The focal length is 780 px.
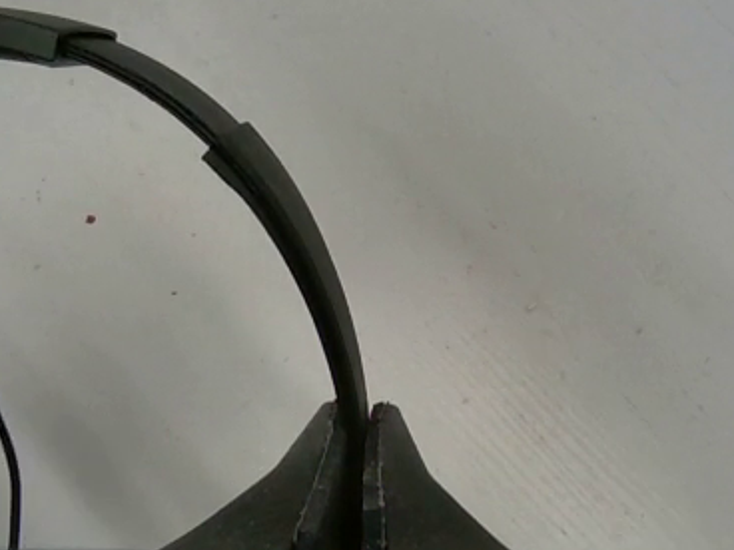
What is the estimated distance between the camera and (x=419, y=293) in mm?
340

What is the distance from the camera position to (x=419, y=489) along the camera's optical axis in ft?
0.321

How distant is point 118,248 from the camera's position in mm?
355

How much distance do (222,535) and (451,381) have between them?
0.253 metres

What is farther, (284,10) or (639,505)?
(284,10)

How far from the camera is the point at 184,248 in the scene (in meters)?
0.353

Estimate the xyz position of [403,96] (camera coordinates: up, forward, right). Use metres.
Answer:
(0.081, 0.363, 0.017)

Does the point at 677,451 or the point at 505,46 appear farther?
the point at 505,46

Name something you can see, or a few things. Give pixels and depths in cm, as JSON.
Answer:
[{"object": "thin headband", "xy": [276, 206], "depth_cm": 11.9}]

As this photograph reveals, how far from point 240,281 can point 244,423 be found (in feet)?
0.204

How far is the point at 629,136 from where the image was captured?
13.80 inches

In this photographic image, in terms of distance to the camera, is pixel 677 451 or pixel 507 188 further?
pixel 507 188

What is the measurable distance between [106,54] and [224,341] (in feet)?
0.764

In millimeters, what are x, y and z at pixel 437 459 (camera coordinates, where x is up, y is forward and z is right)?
(-78, 322, 30)

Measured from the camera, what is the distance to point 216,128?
0.119 metres

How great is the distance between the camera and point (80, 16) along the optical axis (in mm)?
384

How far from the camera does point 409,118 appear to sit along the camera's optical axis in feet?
1.181

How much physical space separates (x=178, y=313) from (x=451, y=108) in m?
0.153
